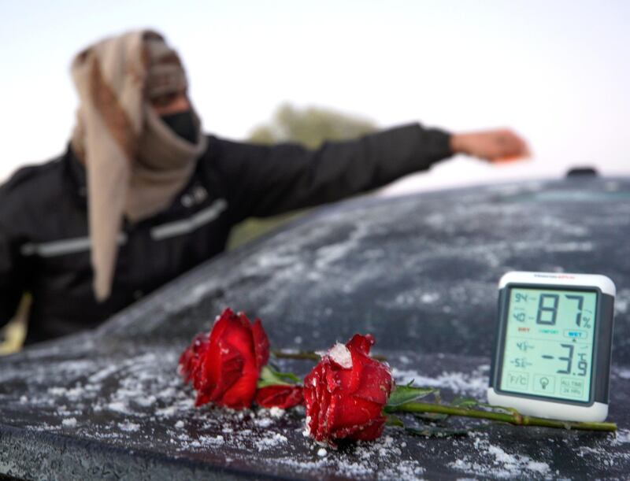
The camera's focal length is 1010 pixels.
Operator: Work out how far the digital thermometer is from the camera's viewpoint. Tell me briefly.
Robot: About 29.7 inches.
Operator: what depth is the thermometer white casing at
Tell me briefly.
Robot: 28.8 inches, roughly.
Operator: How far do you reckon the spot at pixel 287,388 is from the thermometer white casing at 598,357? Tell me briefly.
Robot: It comes to 9.0 inches.
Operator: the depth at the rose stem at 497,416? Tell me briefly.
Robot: 28.3 inches, roughly.
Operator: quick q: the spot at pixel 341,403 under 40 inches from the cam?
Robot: yes
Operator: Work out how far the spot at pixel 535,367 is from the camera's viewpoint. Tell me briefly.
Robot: Approximately 29.7 inches.
